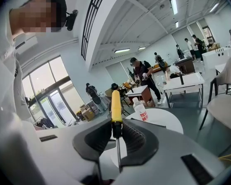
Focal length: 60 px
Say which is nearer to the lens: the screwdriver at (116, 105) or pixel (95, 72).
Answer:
the screwdriver at (116, 105)
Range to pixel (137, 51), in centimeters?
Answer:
489.4 centimeters
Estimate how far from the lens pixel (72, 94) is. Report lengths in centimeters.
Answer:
354.5 centimeters
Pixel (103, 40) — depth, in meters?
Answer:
2.039 meters
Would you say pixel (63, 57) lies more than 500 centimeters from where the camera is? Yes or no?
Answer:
no
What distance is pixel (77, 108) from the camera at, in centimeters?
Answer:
359.1 centimeters
